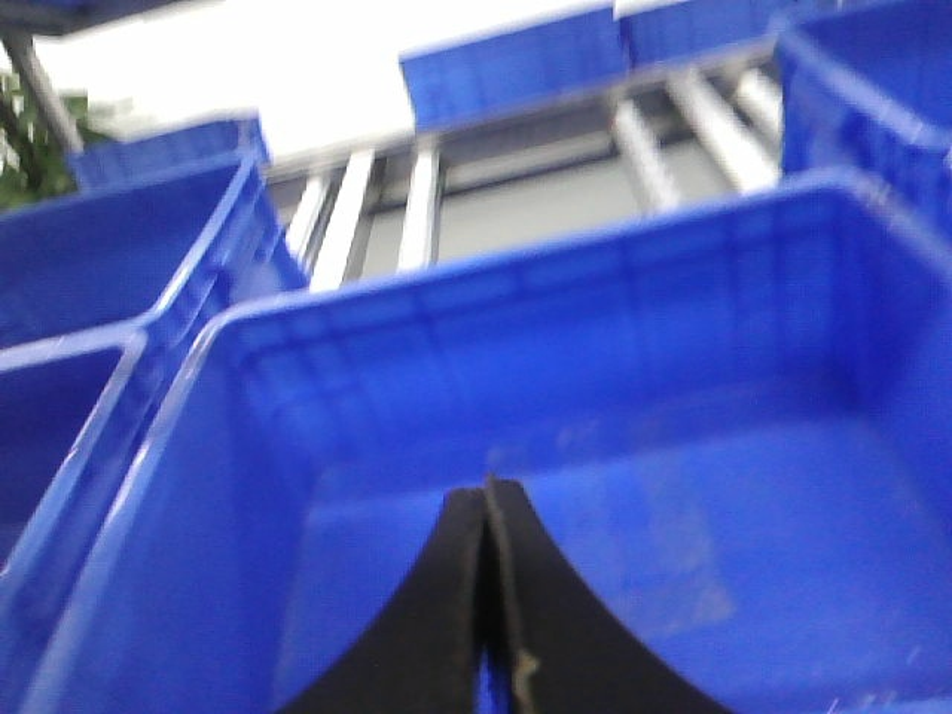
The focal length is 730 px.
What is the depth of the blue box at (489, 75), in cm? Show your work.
Actual span ≈ 41.5 cm
Edge pixels: (411, 95), (619, 44)
Span in pixels = √((619 - 411)² + (95 - 44)²) = 214 px
Depth = focal length × actual span / span in pixels = 730 × 41.5 / 214 = 141.6 cm
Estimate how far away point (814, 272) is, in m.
0.476
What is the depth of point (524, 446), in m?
0.552
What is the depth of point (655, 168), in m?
0.900
